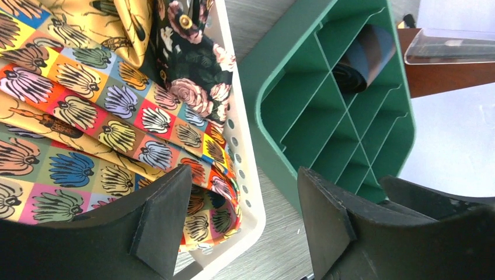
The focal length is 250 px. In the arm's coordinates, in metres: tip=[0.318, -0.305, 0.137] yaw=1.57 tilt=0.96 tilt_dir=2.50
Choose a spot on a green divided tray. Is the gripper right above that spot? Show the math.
Green divided tray: at (297, 142)
Spot straight below the gripper: (217, 163)
Gap right in the picture ≈ 0.152 m
Gap up in the picture ≈ -0.009 m (measured parallel to the ground, though from here the point appears above the landing spot)
Picture right, in the arm's axes = (cos(yaw), sin(yaw)) = (cos(1.57), sin(1.57)) = (0.001, 1.000)
Picture up, in the arm's axes = (-sin(yaw), cos(yaw)) = (-1.000, 0.001)
Move = gap right × picture right + gap up × picture up = 0.152 × (0.001, 1.000) + (-0.009) × (-1.000, 0.001) = (0.009, 0.152) m
Goal = tip + move = (0.318, -0.305) + (0.009, 0.152) = (0.327, -0.153) m
Length of the move = √(0.009² + 0.152²) = 0.152 m
Lined up (within 0.02 m)? 0.152 ≥ 0.02, so no
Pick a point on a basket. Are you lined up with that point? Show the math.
Basket: at (212, 259)
Spot straight below the gripper: (217, 163)
Gap right in the picture ≈ 0.004 m
Gap up in the picture ≈ -0.081 m
Picture right, in the arm's axes = (cos(yaw), sin(yaw)) = (cos(1.57), sin(1.57)) = (0.001, 1.000)
Picture up, in the arm's axes = (-sin(yaw), cos(yaw)) = (-1.000, 0.001)
Move = gap right × picture right + gap up × picture up = 0.004 × (0.001, 1.000) + (-0.081) × (-1.000, 0.001) = (0.081, 0.004) m
Goal = tip + move = (0.318, -0.305) + (0.081, 0.004) = (0.399, -0.301) m
Length of the move = √(0.081² + 0.004²) = 0.081 m
Lined up (within 0.02 m)? 0.081 ≥ 0.02, so no
